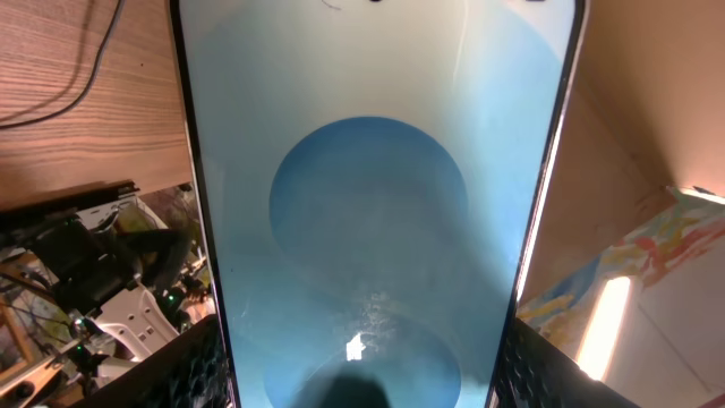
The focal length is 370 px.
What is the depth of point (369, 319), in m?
0.088
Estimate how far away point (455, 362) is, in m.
0.092
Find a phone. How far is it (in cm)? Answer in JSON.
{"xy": [374, 107], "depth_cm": 7.1}
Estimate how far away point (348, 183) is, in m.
0.076
